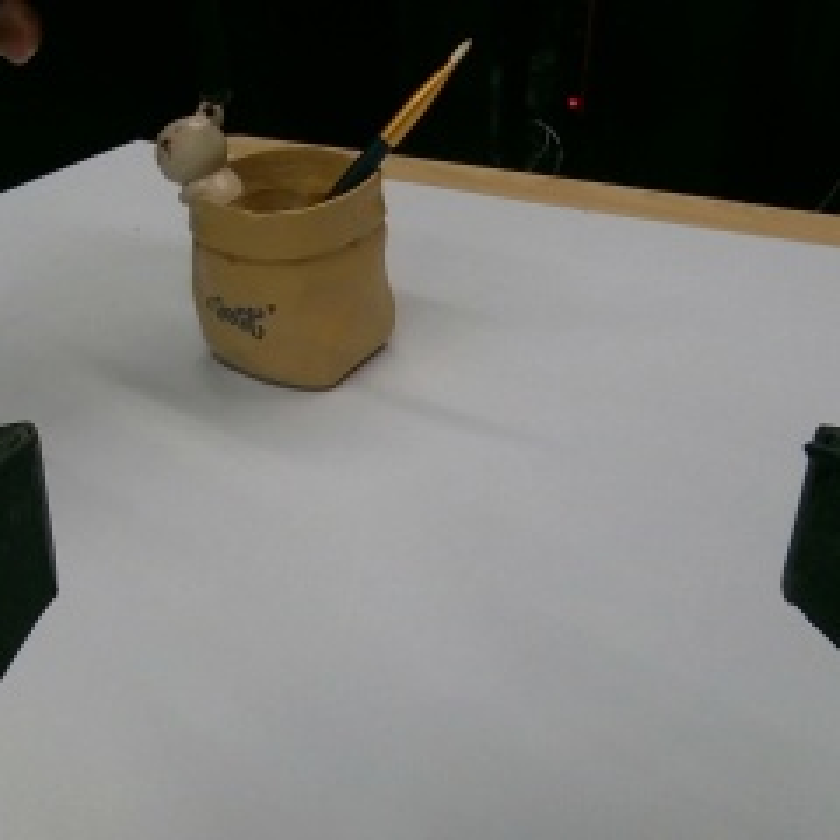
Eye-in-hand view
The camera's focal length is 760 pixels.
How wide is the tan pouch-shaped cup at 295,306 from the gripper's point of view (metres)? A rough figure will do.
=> Around 0.08 metres, I'd say.
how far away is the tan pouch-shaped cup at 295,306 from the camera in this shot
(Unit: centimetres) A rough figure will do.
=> Around 28 centimetres.
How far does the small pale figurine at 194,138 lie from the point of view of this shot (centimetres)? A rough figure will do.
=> Looks like 27 centimetres.
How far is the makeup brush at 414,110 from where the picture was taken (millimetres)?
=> The makeup brush at 414,110 sits about 271 millimetres away.
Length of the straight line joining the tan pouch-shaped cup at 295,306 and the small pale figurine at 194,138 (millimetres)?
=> They're about 70 millimetres apart.
